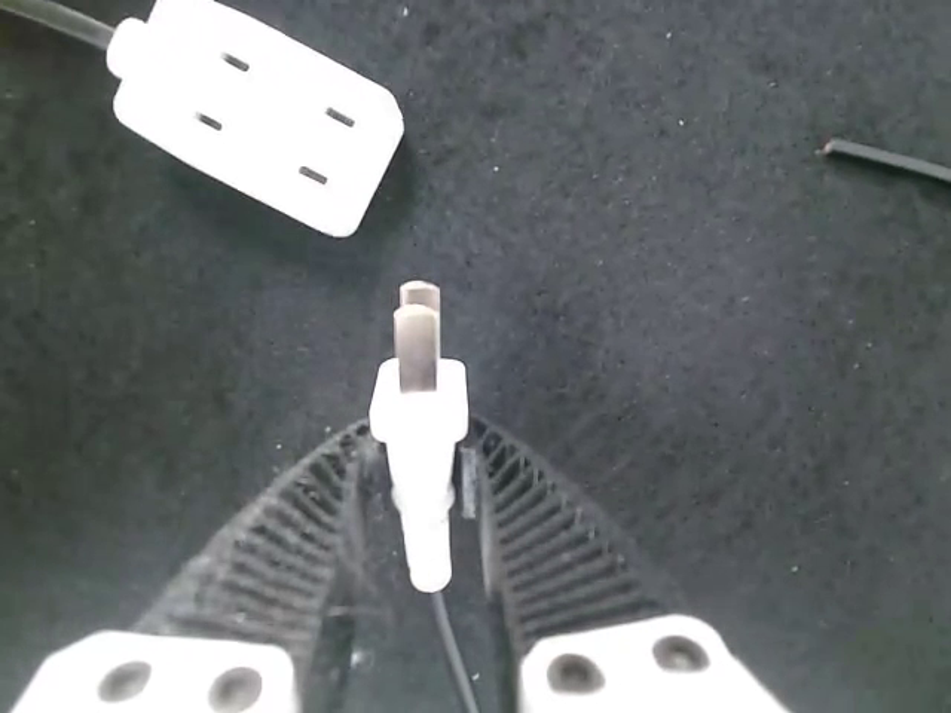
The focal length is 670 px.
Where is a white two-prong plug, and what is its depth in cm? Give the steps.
Location: (421, 400)
Endpoints: (373, 436), (464, 436)
Size in pixels = 464 - 373 = 91 px
True size: about 1.6 cm
Distance = focal length * true size / size in pixels = 670 * 1.6 / 91 = 11.8 cm
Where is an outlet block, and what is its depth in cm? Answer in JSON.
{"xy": [253, 112], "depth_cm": 12.6}
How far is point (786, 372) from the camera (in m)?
0.16
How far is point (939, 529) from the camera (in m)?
0.16
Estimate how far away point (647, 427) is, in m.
0.15
